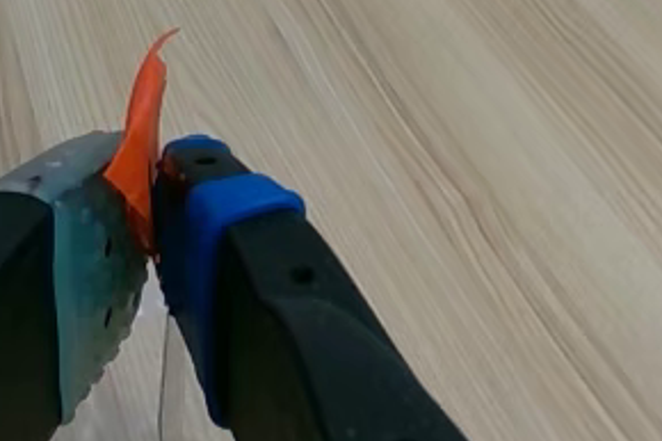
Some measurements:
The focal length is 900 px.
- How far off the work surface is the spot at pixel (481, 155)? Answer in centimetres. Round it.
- 0 centimeters
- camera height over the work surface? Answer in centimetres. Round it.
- 32 centimeters
